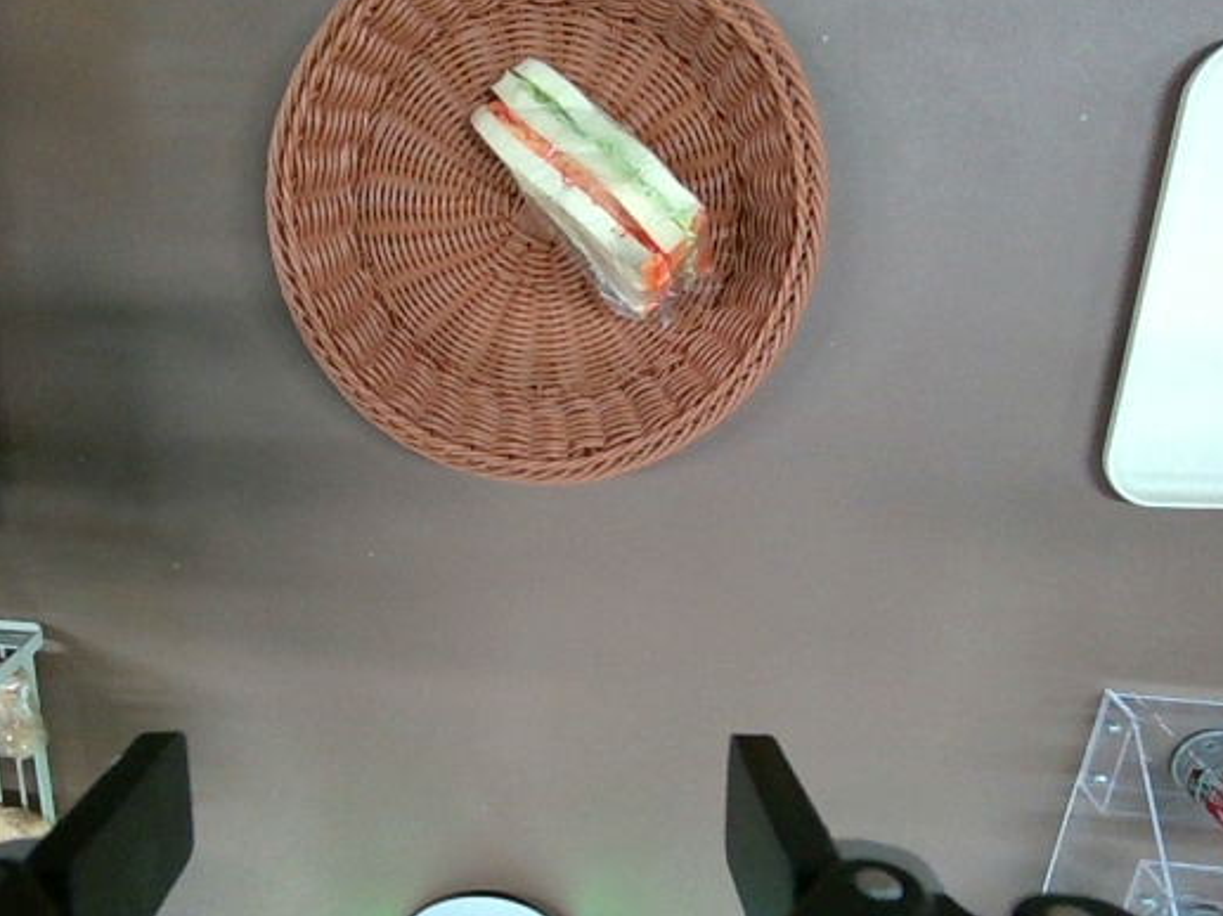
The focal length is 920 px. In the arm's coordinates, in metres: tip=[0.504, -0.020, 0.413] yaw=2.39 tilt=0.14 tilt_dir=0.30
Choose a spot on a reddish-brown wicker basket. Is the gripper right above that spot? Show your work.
Reddish-brown wicker basket: pixel (436, 299)
Spot straight below the gripper: (556, 350)
Gap right in the picture ≈ -0.070 m
Gap up in the picture ≈ 0.031 m
Picture right, in the arm's axes = (cos(yaw), sin(yaw)) = (cos(2.39), sin(2.39)) = (-0.731, 0.683)
Picture up, in the arm's axes = (-sin(yaw), cos(yaw)) = (-0.683, -0.731)
Move = gap right · picture right + gap up · picture up = -0.070 · (-0.731, 0.683) + 0.031 · (-0.683, -0.731) = (0.030, -0.070) m
New position = tip + move = (0.504, -0.020) + (0.030, -0.070) = (0.534, -0.090) m
Length of the move = √(0.030² + (-0.070)²) = 0.076 m
Lined up (within 0.02 m)? 0.076 ≥ 0.02, so no
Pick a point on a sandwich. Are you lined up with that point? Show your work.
Sandwich: pixel (604, 188)
Spot straight below the gripper: (556, 350)
Gap right in the picture ≈ 0.027 m
Gap up in the picture ≈ 0.092 m
Picture right, in the arm's axes = (cos(yaw), sin(yaw)) = (cos(2.39), sin(2.39)) = (-0.731, 0.683)
Picture up, in the arm's axes = (-sin(yaw), cos(yaw)) = (-0.683, -0.731)
Move = gap right · picture right + gap up · picture up = 0.027 · (-0.731, 0.683) + 0.092 · (-0.683, -0.731) = (-0.083, -0.049) m
New position = tip + move = (0.504, -0.020) + (-0.083, -0.049) = (0.421, -0.069) m
Length of the move = √((-0.083)² + (-0.049)²) = 0.096 m
Lined up (within 0.02 m)? 0.096 ≥ 0.02, so no
